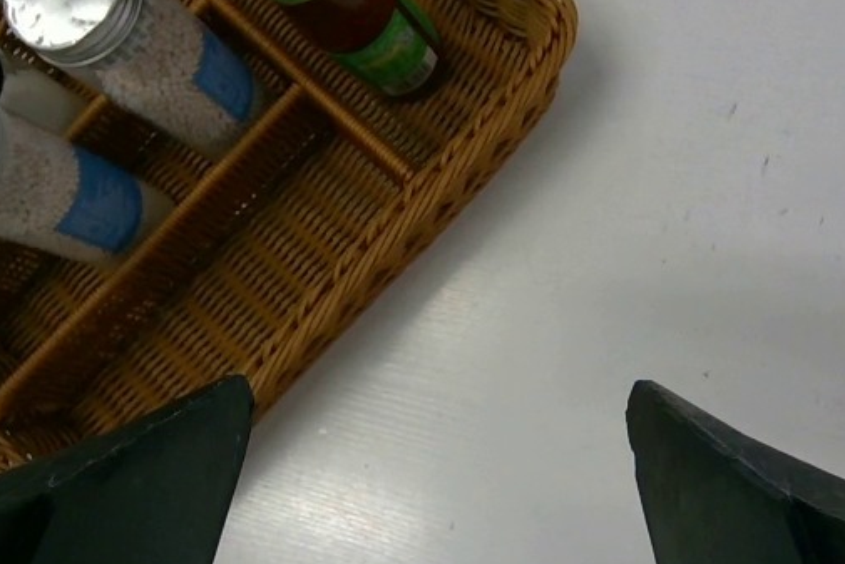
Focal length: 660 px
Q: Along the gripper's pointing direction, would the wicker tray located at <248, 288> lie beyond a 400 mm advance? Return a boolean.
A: false
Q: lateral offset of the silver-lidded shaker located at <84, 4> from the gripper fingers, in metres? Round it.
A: left: 0.15 m
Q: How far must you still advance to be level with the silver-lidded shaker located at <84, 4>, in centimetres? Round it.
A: 19 cm
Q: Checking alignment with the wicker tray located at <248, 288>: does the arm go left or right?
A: left
